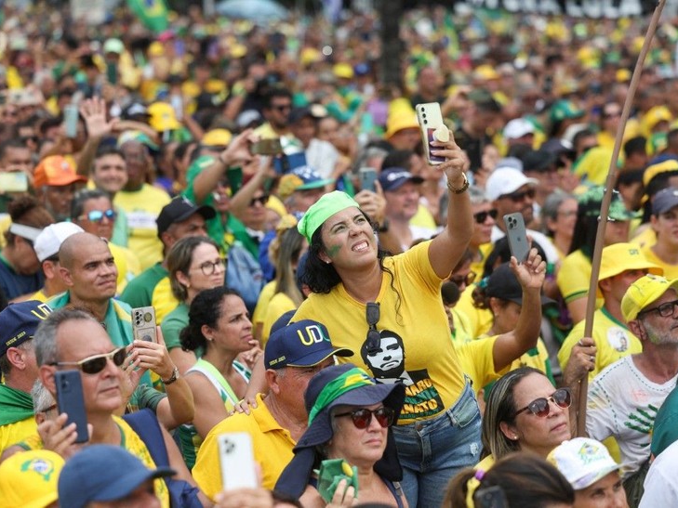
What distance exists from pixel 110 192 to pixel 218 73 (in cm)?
2189

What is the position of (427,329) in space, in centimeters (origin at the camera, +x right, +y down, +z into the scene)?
(36, 30, 1002)

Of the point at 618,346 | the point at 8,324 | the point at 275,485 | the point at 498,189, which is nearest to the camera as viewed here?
the point at 275,485

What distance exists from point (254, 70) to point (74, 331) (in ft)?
82.6

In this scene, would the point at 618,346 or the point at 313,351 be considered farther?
the point at 618,346

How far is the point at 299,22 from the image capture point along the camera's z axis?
66249mm

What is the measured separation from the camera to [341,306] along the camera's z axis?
33.4 ft

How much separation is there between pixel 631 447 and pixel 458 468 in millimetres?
1920

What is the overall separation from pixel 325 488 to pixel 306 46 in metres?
45.3

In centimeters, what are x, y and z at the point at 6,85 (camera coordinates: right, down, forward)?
(-384, -194, 2864)

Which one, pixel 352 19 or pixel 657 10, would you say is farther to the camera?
pixel 352 19

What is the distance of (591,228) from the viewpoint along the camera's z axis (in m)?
15.2

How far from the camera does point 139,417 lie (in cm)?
862

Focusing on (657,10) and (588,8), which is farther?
(588,8)

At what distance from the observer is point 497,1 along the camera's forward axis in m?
74.3

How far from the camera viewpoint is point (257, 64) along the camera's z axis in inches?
1358

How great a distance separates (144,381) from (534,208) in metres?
8.57

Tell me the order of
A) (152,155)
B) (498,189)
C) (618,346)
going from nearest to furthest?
(618,346) → (498,189) → (152,155)

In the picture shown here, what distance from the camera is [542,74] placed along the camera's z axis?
40752mm

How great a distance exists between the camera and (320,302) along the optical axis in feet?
33.9

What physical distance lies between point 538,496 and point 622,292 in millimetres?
6318

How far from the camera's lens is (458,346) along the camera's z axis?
1187 centimetres

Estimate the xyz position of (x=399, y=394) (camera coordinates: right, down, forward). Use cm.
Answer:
(21, 48, 855)
